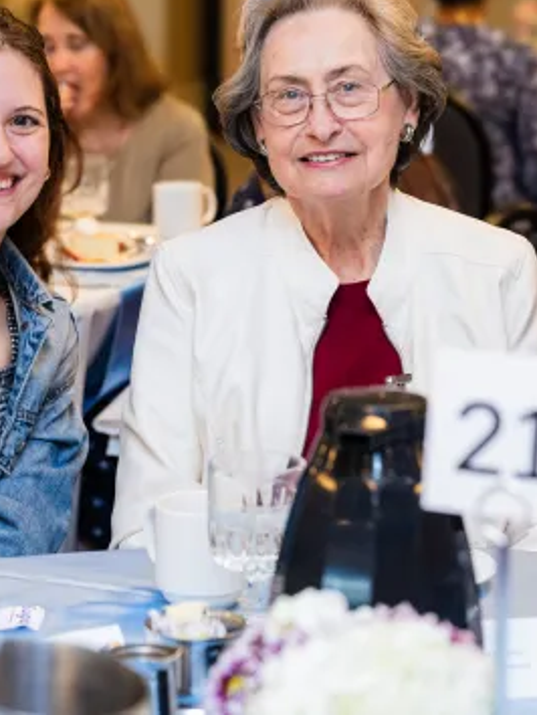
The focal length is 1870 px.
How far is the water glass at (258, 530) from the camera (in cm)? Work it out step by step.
Edges: (283, 453), (241, 607)
Physical span ~ 15.1 cm
Span in pixels = sqrt((283 - 241)**2 + (607 - 453)**2) = 160 px
Depth = focal length * physical span / span in pixels = 1870 * 15.1 / 160 = 176.5 cm
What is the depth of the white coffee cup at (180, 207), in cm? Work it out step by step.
Edges: (152, 210), (216, 210)
Physical span ~ 14.0 cm
Span in pixels = 216 - 152 = 64 px
Depth = focal length * physical span / span in pixels = 1870 * 14.0 / 64 = 409.1 cm
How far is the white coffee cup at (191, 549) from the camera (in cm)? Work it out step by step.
Edges: (169, 493), (213, 603)
Physical span ~ 11.9 cm
Span in pixels = sqrt((213 - 169)**2 + (603 - 493)**2) = 118 px
Depth = focal length * physical span / span in pixels = 1870 * 11.9 / 118 = 188.6 cm
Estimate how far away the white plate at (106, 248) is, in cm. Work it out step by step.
Edges: (56, 239), (154, 249)
Physical span ~ 20.9 cm
Span in pixels = sqrt((154 - 56)**2 + (249 - 239)**2) = 99 px
Depth = focal length * physical span / span in pixels = 1870 * 20.9 / 99 = 394.8 cm
